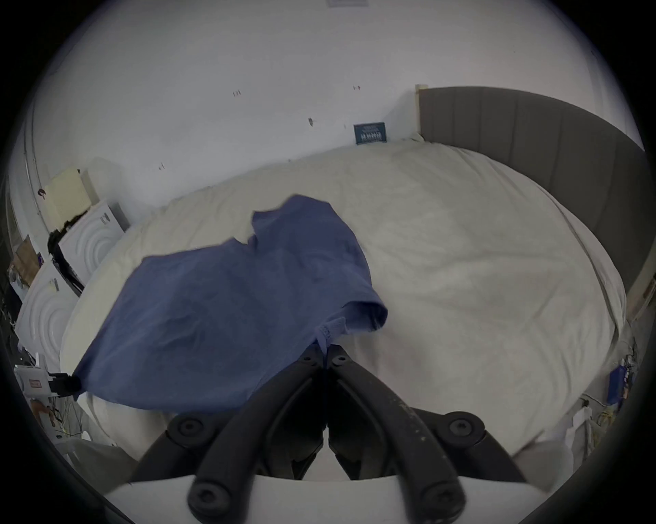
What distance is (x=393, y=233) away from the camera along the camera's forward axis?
29.8 centimetres

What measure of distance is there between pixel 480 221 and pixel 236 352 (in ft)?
1.417

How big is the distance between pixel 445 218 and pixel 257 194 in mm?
524

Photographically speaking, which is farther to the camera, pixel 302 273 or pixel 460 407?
pixel 302 273

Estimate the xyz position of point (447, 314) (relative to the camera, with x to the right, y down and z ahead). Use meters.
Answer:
(0.135, 0.058, 0.189)

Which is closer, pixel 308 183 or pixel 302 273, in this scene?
pixel 302 273

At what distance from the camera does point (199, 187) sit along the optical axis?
3.209 feet

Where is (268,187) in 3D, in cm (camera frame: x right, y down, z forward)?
(-19.6, -24.5, 58.4)

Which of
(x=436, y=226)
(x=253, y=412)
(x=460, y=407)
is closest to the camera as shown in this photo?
(x=253, y=412)

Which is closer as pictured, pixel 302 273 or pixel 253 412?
pixel 253 412

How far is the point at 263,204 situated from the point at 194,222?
26.3 cm

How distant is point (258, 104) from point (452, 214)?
103.4cm

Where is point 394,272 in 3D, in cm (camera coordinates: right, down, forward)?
(8.7, 1.3, 24.5)

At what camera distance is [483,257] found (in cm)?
22.6

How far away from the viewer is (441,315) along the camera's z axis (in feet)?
0.621

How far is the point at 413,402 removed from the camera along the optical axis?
0.448 feet

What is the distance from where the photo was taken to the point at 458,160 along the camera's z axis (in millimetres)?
476

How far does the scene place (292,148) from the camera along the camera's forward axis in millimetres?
930

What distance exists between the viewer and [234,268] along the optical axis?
0.962 ft

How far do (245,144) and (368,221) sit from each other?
3.105 ft

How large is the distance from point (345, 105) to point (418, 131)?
1.351 ft

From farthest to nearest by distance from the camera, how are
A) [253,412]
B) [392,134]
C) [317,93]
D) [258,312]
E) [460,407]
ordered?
[392,134] > [317,93] > [258,312] > [460,407] > [253,412]

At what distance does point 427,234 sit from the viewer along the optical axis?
0.920 ft
